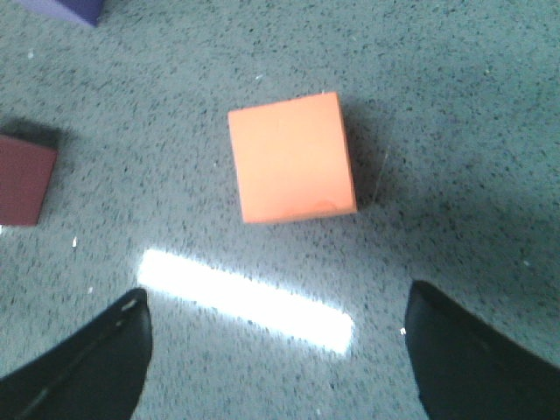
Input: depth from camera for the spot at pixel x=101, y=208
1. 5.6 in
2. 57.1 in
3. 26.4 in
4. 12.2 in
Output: 4. 12.2 in
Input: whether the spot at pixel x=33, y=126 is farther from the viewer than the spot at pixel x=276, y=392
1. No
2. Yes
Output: 2. Yes
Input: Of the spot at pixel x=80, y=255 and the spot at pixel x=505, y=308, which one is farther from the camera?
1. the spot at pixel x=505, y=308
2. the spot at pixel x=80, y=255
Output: 2. the spot at pixel x=80, y=255
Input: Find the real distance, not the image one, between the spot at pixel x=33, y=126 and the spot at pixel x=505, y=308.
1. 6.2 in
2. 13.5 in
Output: 2. 13.5 in
